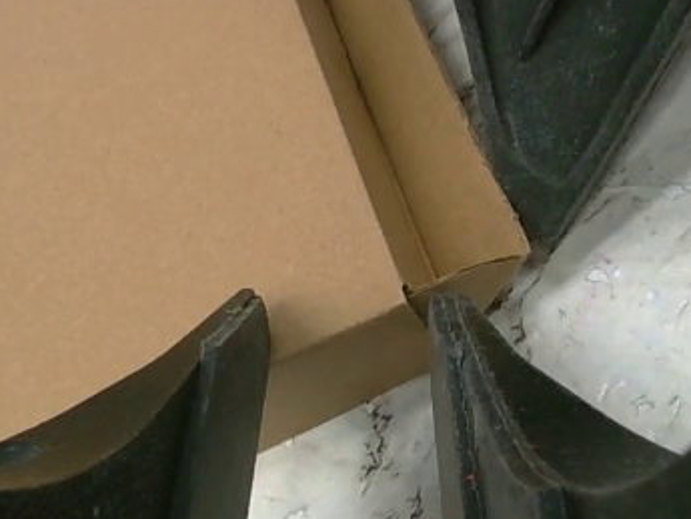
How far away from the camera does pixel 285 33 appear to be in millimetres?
179

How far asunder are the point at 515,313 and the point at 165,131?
0.293 ft

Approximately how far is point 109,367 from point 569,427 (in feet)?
0.34

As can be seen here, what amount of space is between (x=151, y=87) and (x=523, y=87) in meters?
0.09

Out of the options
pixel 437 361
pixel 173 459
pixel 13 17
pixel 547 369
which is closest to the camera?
pixel 173 459

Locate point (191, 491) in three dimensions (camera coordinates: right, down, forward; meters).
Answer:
(-0.017, 0.026, 0.089)

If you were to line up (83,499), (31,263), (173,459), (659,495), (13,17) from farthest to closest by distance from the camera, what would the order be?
(13,17)
(31,263)
(173,459)
(83,499)
(659,495)

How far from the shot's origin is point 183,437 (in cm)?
8.9

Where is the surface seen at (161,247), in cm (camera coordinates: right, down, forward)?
(-3.9, -0.3, 16.8)

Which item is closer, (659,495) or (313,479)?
(659,495)

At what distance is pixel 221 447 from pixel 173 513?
2.1 centimetres

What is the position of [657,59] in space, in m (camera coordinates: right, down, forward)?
(0.054, -0.035, 0.131)

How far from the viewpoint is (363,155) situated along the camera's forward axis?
0.16 m

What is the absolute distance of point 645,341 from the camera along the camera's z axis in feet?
0.49

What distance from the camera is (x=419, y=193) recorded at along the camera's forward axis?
165 millimetres

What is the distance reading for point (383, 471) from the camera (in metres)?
0.16

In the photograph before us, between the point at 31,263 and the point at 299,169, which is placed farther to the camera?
the point at 31,263

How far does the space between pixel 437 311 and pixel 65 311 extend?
0.279 ft

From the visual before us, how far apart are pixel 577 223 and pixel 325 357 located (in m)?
0.06

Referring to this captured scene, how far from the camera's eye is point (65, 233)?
182 mm

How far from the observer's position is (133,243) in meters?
0.17

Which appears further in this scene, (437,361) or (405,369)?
(405,369)

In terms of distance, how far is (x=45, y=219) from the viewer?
186 mm
